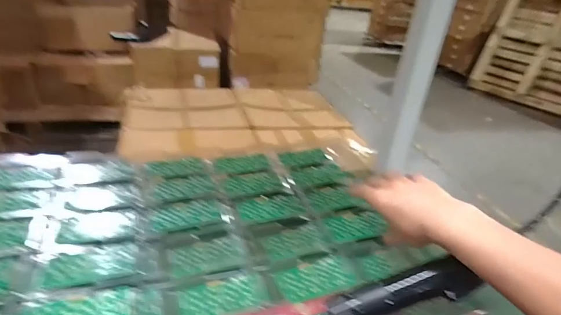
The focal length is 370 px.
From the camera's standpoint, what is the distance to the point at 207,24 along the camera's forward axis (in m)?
2.59

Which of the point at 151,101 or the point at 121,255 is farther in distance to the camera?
the point at 151,101

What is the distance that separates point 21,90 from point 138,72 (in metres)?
0.61

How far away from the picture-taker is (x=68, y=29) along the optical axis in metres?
2.14

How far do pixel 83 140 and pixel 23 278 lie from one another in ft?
6.99

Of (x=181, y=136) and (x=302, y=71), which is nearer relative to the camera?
(x=181, y=136)

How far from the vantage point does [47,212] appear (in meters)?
0.48

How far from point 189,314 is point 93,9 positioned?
2.26 m

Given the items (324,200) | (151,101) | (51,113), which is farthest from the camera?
(51,113)

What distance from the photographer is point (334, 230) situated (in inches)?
20.05

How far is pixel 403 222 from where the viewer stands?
0.40m

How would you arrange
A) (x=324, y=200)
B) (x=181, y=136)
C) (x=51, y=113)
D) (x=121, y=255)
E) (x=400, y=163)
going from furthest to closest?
(x=51, y=113)
(x=181, y=136)
(x=400, y=163)
(x=324, y=200)
(x=121, y=255)

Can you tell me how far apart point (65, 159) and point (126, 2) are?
6.730 ft

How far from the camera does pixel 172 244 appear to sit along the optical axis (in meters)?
0.47

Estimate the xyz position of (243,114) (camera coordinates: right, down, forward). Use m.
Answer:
(-0.184, -0.210, 1.825)

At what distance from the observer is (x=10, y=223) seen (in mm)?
451

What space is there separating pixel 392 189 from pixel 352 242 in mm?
98

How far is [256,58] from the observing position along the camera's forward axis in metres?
2.37

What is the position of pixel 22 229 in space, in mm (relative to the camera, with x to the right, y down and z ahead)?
(-313, 87, 448)

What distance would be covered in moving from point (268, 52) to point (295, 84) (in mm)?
275

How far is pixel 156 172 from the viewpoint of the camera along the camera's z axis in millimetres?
595

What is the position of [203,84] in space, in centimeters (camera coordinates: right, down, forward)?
(-48.2, -45.3, 230.5)
